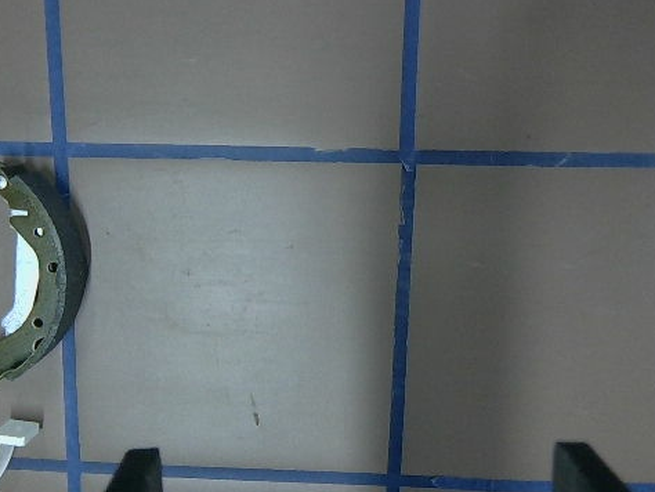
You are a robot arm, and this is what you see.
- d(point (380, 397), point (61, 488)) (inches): 10.0
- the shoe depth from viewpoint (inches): 17.1
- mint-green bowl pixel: no mint-green bowl visible
